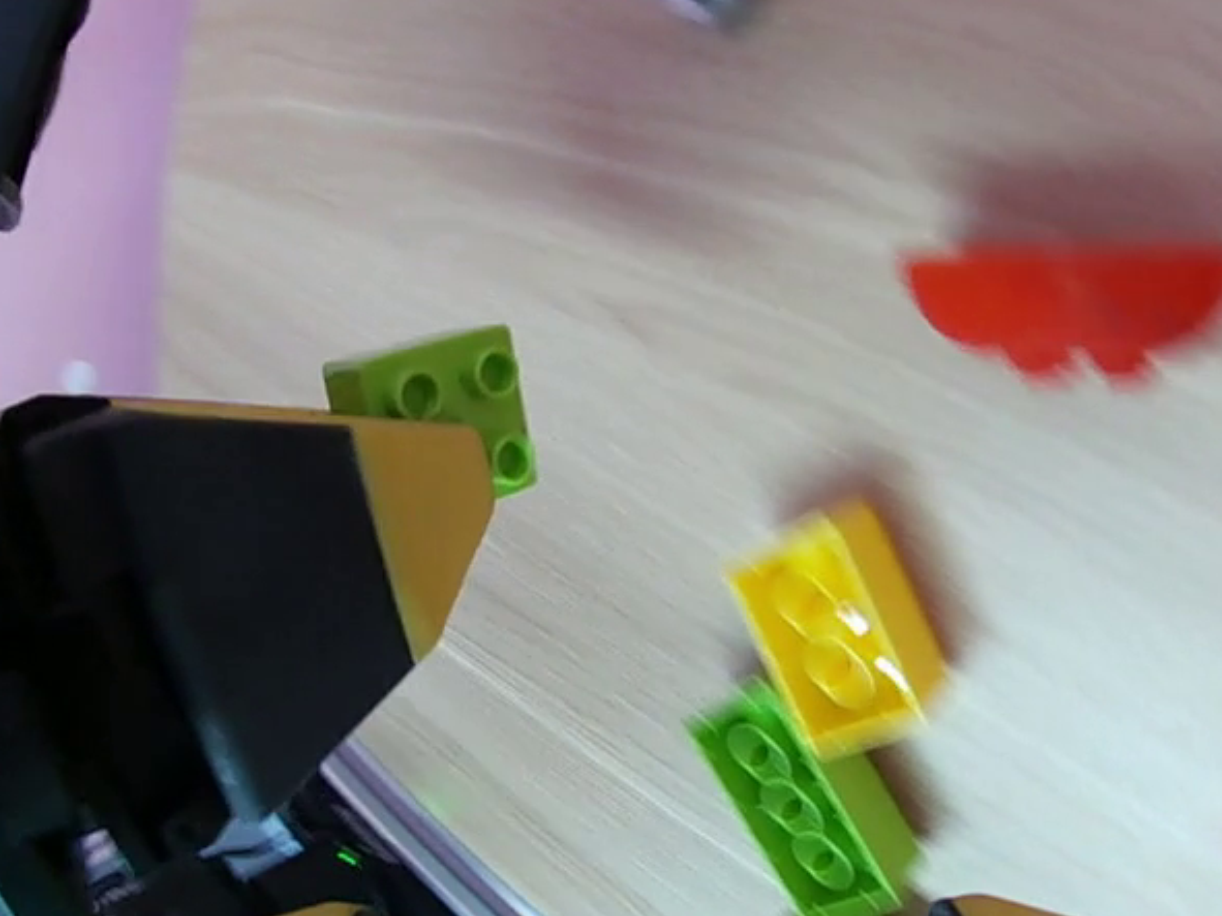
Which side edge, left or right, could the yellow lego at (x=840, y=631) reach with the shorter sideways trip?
right
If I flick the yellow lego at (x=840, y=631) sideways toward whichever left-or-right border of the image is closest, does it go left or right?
right
